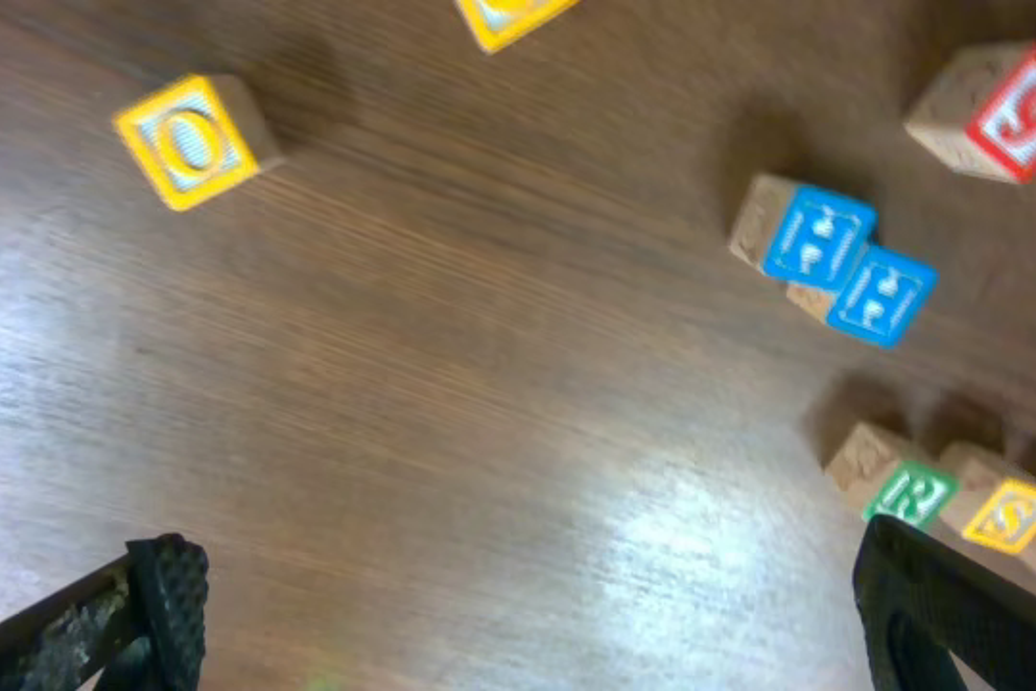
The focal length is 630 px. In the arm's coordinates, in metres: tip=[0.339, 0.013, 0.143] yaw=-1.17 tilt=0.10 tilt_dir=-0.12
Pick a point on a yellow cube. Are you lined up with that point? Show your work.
Yellow cube: at (192, 131)
Spot straight below the gripper: (489, 289)
Gap right in the image: about -0.088 m
Gap up in the image: about 0.059 m
Image right, in the arm's axes = (cos(yaw), sin(yaw)) = (cos(-1.17), sin(-1.17)) = (0.390, -0.921)
Image up, in the arm's axes = (-sin(yaw), cos(yaw)) = (0.921, 0.390)
Move = gap right * image right + gap up * image up = -0.088 * (0.390, -0.921) + 0.059 * (0.921, 0.390) = (0.020, 0.104) m
New position = tip + move = (0.339, 0.013) + (0.020, 0.104) = (0.359, 0.117) m
Length of the move = sqrt(0.020^2 + 0.104^2) = 0.106 m
Lined up (within 0.02 m)? 0.106 >= 0.02, so no
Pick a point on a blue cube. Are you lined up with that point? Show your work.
Blue cube: at (827, 223)
Spot straight below the gripper: (489, 289)
Gap right in the image: about 0.110 m
Gap up in the image: about 0.032 m
Image right, in the arm's axes = (cos(yaw), sin(yaw)) = (cos(-1.17), sin(-1.17)) = (0.390, -0.921)
Image up, in the arm's axes = (-sin(yaw), cos(yaw)) = (0.921, 0.390)
Move = gap right * image right + gap up * image up = 0.110 * (0.390, -0.921) + 0.032 * (0.921, 0.390) = (0.072, -0.089) m
New position = tip + move = (0.339, 0.013) + (0.072, -0.089) = (0.411, -0.076) m
Length of the move = sqrt(0.072^2 + (-0.089)^2) = 0.114 m
Lined up (within 0.02 m)? 0.114 >= 0.02, so no
